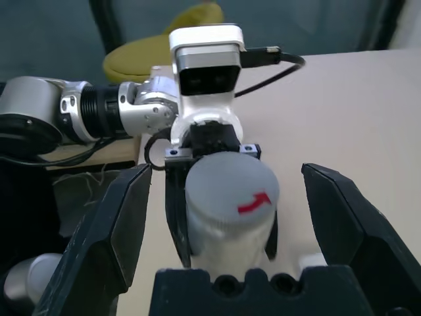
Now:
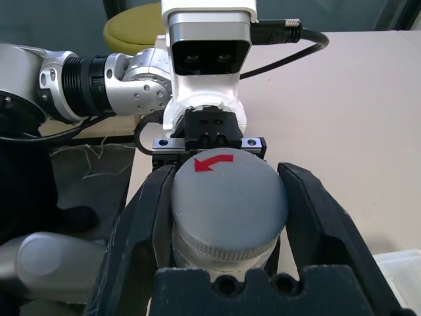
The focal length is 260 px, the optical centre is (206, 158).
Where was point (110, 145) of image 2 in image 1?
[110, 172]
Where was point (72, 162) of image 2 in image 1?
[73, 190]
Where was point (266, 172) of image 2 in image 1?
moved
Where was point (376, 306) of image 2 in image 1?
on the gripper
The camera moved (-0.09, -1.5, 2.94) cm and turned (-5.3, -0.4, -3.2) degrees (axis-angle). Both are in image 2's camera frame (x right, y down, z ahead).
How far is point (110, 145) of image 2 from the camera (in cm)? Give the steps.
Match in image 1: (110, 172)
Lens distortion: small
Corrected for the turn = (110, 172) rotated by (5.3, 0.4, 3.2) degrees = (112, 143)
Disparity in x = 112 - 110 = 2 px, too small to triangulate
Depth: about 115.3 cm
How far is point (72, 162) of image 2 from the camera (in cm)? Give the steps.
Match in image 1: (73, 190)
Lens distortion: small
Corrected for the turn = (73, 190) rotated by (5.3, 0.4, 3.2) degrees = (75, 158)
Disparity in y = 158 - 162 = -4 px, too small to triangulate
Depth: about 108.9 cm
